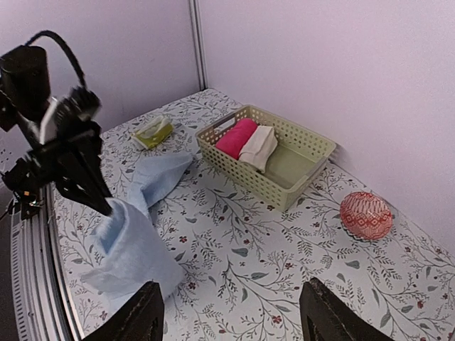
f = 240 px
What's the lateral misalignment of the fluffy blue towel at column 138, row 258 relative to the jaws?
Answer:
0.104 m left
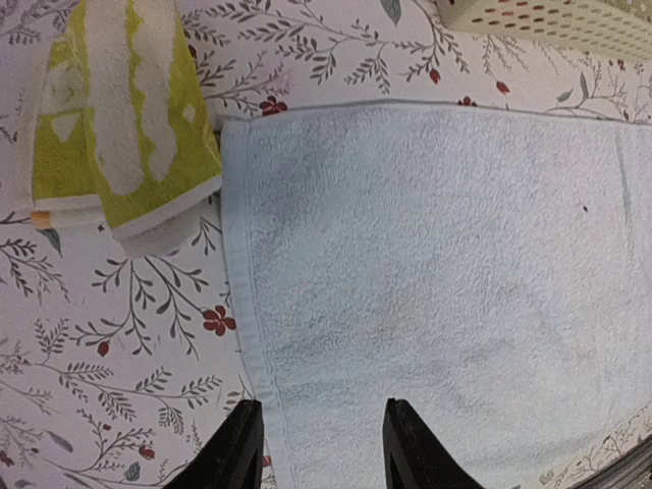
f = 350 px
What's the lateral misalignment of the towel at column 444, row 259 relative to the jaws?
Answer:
0.076 m right
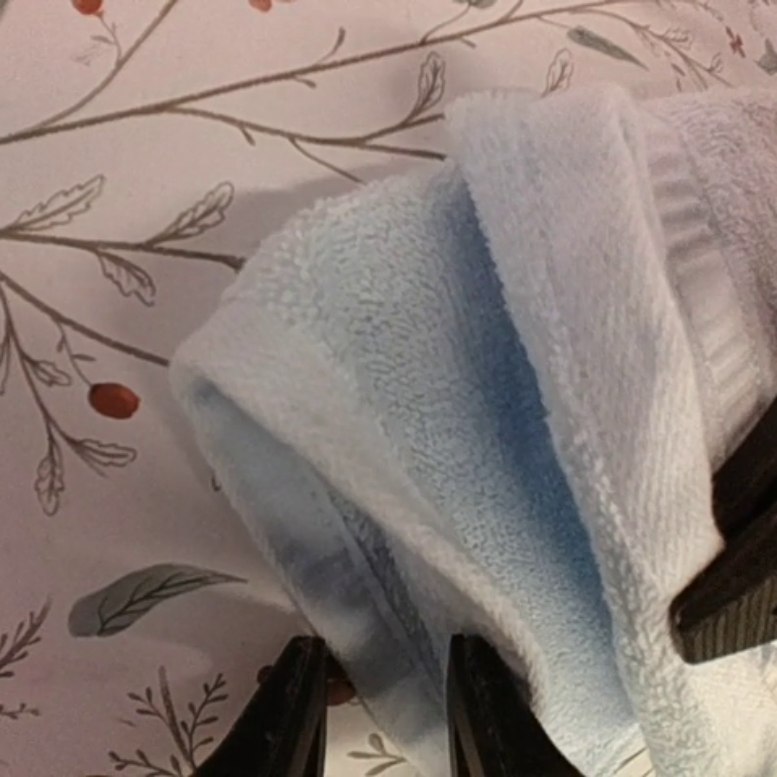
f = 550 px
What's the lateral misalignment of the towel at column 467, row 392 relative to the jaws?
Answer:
0.013 m right
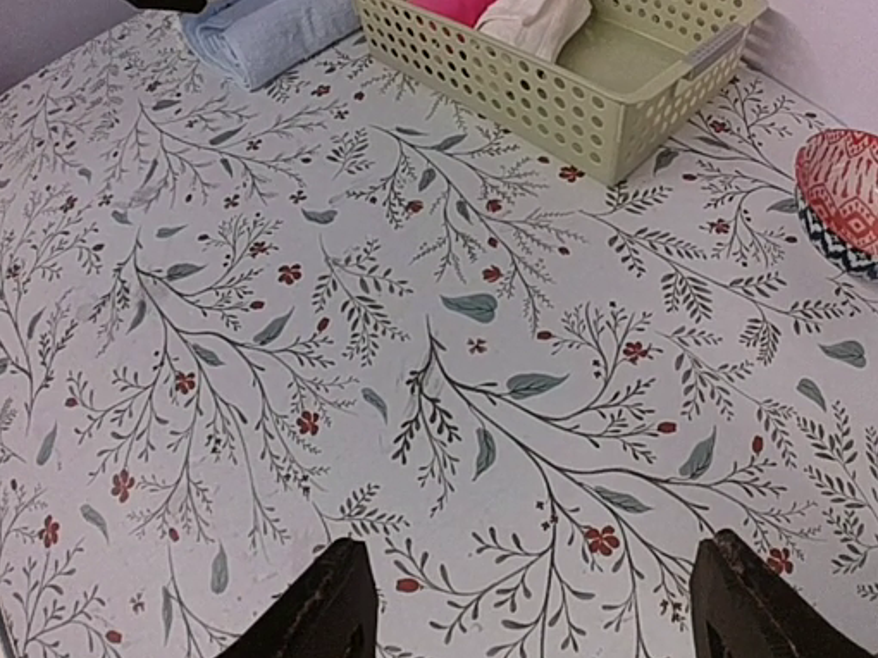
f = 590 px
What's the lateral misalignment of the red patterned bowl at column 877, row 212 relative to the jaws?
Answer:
0.247 m right
